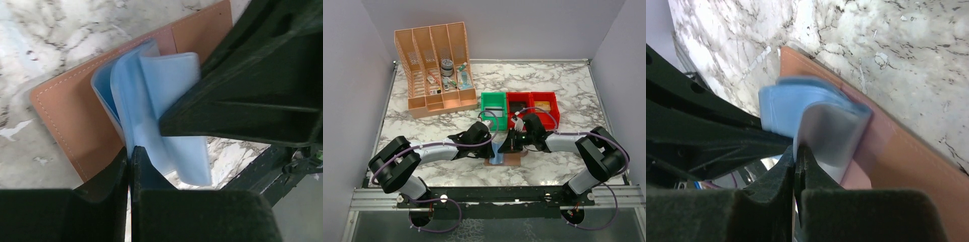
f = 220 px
> In the direction the gripper is pointing, how far off is the brown cover located at <73, 116>, in inches?
0.3 in.
> Is the closest approach of the TCP's axis to the blue leaf located at <164, 80> within 1.2 in? (yes/no)
No.
> how much do we shift the wrist sideways to center the fingers on the brown cover located at <73, 116>
[inches]
Left: 1.4 in.
